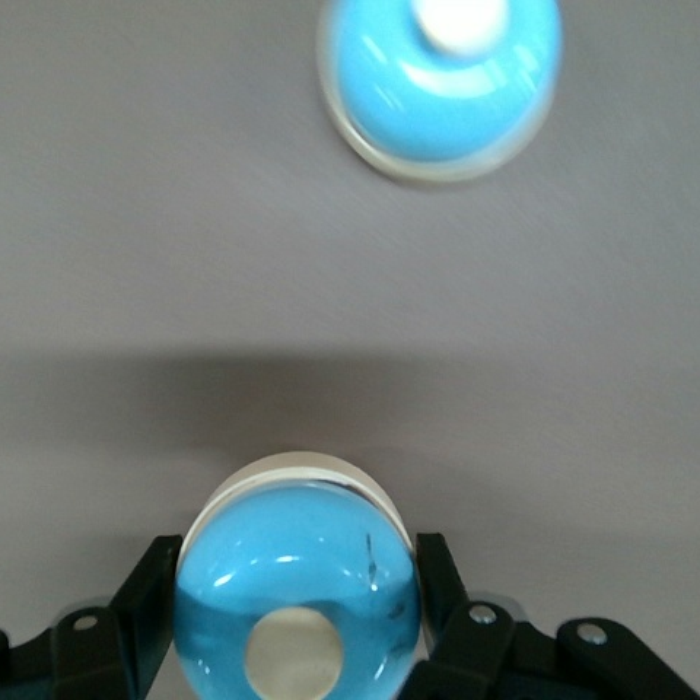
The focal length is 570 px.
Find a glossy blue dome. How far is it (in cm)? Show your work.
Location: (295, 543)
Opposite edges: (175, 590), (416, 590)
Span in pixels = 416 − 175 = 241 px
Actual span ≈ 5.4 cm
Depth = focal length × actual span / span in pixels = 570 × 5.4 / 241 = 12.8 cm
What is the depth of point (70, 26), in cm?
16.4
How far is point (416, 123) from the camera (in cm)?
14.0
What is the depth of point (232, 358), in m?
0.17
